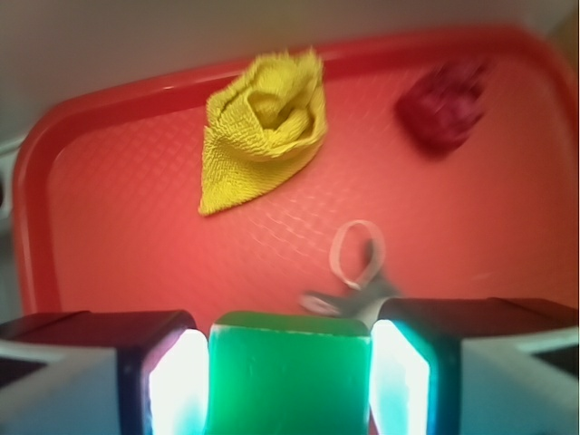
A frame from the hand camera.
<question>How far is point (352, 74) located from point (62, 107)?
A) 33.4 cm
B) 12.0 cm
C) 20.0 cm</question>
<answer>C)</answer>
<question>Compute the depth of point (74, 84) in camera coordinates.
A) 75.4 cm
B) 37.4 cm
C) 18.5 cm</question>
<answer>C)</answer>
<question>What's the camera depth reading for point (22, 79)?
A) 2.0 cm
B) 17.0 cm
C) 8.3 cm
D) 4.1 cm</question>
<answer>B)</answer>
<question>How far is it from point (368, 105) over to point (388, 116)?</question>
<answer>1.5 cm.</answer>
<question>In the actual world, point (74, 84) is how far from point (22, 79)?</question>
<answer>3.2 cm.</answer>
